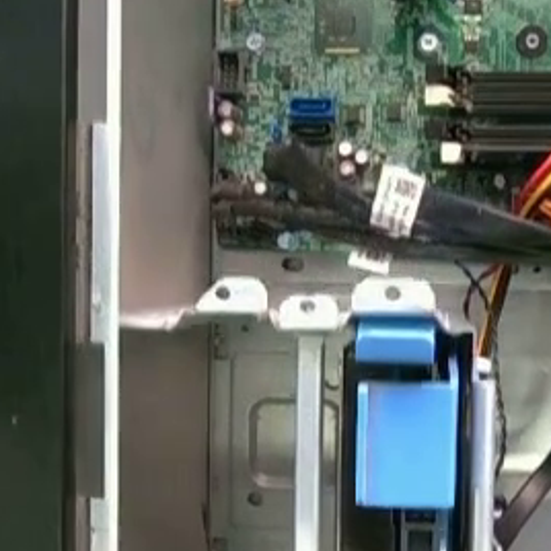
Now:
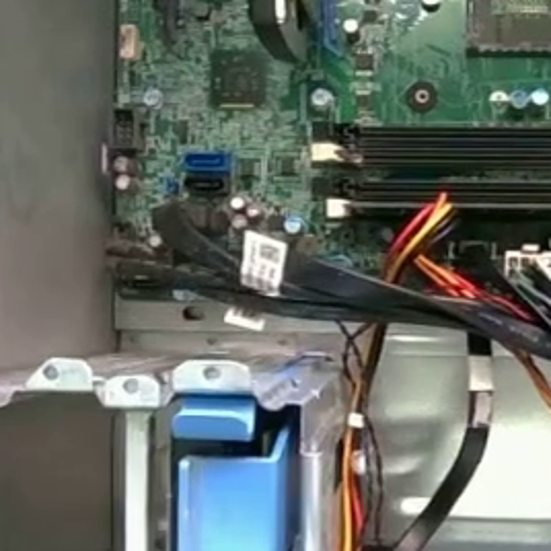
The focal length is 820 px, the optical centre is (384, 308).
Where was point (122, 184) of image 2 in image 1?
[227, 129]
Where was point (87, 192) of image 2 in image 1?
[192, 137]
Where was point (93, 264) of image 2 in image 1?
[197, 210]
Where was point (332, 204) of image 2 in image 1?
[446, 148]
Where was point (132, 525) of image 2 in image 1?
[303, 455]
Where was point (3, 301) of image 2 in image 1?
[132, 237]
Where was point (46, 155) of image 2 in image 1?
[164, 92]
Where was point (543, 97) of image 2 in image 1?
out of view
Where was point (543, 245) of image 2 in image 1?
out of view
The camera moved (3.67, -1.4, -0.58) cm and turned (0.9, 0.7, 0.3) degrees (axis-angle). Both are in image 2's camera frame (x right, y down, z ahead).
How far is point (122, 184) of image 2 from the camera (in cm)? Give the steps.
Same point in image 1: (227, 129)
Lens distortion: small
Corrected for the turn = (227, 129) rotated by (-0.9, -0.7, -0.3) degrees = (216, 143)
Disparity in x = 216 − 122 = 94 px
Pixels from centre = 216 − 384 = -168 px
Depth = (focal length × move right − pixels from centre × move ahead) ÷ disparity = (820 × 3.67 − (-168) × (-0.58)) ÷ 94 = (3009.4 − 97.44) ÷ 94 = 2911.96 ÷ 94 = 31.0 cm
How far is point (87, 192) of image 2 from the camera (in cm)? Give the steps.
Same point in image 1: (192, 137)
Lens distortion: small
Corrected for the turn = (192, 137) rotated by (-0.9, -0.7, -0.3) degrees = (181, 151)
Disparity in x = 181 − 87 = 94 px
Pixels from centre = 181 − 384 = -203 px
Depth = (focal length × move right − pixels from centre × move ahead) ÷ disparity = (820 × 3.67 − (-203) × (-0.58)) ÷ 94 = (3009.4 − 117.74) ÷ 94 = 2891.66 ÷ 94 = 30.8 cm
